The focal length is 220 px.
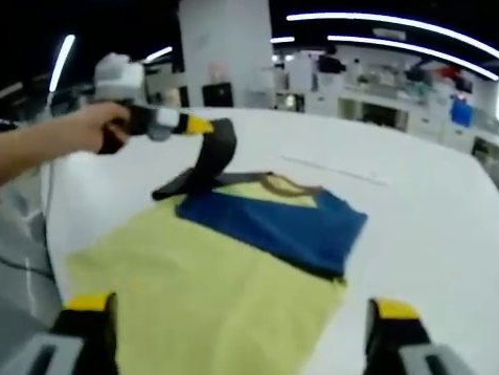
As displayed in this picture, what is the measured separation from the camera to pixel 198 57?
2.778 meters

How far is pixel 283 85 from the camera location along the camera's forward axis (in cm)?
254.9

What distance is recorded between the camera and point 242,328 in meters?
0.193

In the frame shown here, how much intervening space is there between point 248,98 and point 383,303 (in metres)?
3.179

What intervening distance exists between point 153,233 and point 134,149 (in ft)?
1.942

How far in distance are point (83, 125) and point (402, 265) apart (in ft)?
1.495

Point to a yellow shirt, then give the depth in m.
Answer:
(207, 291), 0.236 m

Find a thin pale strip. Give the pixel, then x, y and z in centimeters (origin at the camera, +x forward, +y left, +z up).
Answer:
[333,171], at (50.0, -20.0, 4.0)

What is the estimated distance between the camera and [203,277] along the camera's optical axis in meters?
0.256

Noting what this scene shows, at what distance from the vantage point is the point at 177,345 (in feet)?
0.568

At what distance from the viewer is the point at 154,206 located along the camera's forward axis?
410mm

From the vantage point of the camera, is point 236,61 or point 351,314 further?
point 236,61

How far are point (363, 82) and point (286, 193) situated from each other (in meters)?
5.568

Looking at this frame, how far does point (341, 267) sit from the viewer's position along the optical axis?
0.243 metres

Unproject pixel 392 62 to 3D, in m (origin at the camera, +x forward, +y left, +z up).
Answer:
(4.459, -4.038, 3.525)

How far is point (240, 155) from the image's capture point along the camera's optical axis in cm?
61.4

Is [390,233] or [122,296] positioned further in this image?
[390,233]

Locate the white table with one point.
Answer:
(447, 239)

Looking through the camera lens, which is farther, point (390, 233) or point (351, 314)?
point (390, 233)

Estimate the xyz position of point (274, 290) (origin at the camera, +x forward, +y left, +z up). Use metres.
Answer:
(0.234, -0.030, -0.118)

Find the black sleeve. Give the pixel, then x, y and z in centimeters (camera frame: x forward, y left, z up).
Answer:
[212,155], at (35.3, 5.9, 5.2)
